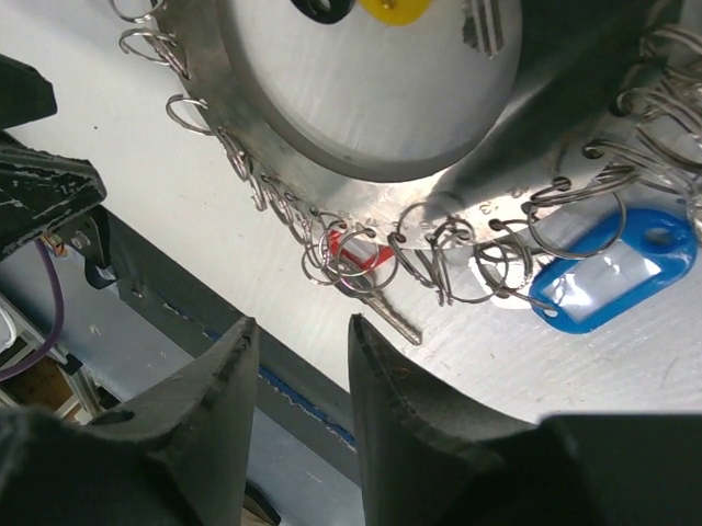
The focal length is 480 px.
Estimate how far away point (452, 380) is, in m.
0.205
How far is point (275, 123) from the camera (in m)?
0.160
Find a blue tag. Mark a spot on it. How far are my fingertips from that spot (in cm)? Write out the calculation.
Where the fingertips would meet: pixel (302, 324), depth ≈ 14.9 cm
Blue tag: pixel (595, 287), depth ≈ 13.3 cm
Ahead = object depth - fingertip depth = 13.3 - 14.9 = -1.6 cm
Right of the fingertips ≈ 8.3 cm
Down from the fingertips ≈ -1.2 cm
Straight-line distance = √(ahead² + right² + down²) = √((-1.6)² + 8.3² + (-1.2)²) = 8.5 cm
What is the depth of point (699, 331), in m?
0.126
